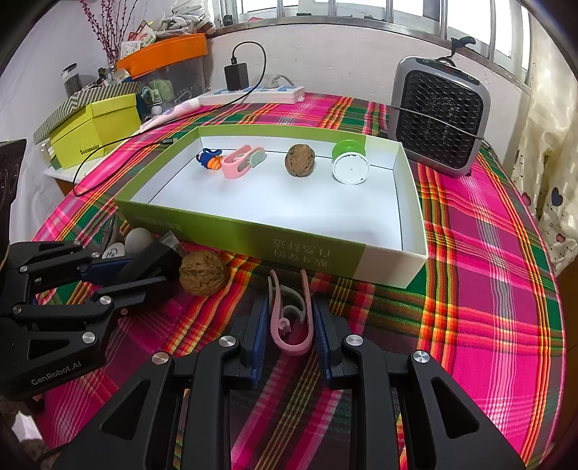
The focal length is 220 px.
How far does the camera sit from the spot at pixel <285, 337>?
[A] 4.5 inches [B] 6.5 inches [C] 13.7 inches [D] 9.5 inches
[A] 4.5 inches
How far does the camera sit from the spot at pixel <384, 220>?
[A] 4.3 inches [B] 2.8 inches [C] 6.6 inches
[C] 6.6 inches
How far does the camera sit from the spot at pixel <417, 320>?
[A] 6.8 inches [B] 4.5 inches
[B] 4.5 inches
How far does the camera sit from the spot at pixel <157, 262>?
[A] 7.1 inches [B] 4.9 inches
[B] 4.9 inches
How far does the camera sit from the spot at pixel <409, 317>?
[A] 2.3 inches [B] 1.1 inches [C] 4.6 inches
[C] 4.6 inches
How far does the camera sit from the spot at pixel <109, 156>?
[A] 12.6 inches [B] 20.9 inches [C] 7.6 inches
[A] 12.6 inches
